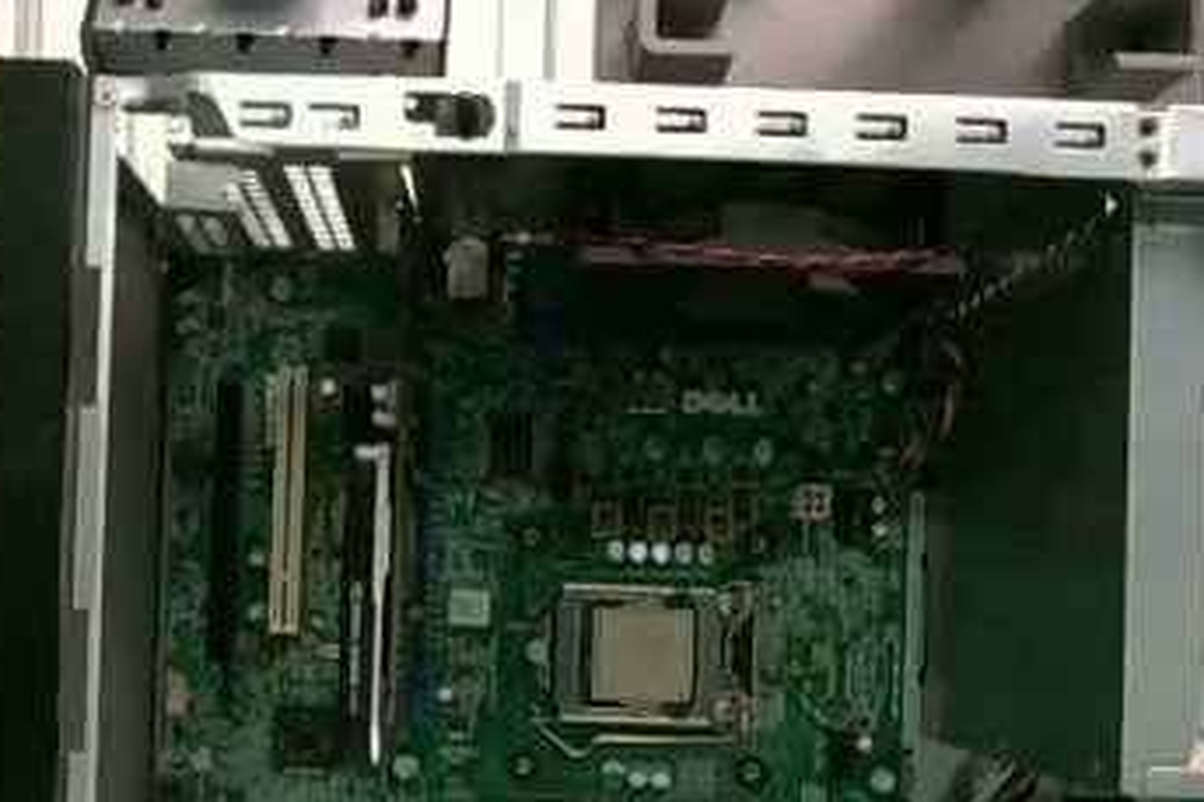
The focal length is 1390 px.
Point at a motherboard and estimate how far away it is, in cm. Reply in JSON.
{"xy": [533, 565], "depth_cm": 45.5}
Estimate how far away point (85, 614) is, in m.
0.303
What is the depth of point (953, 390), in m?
0.437
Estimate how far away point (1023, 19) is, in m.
0.471
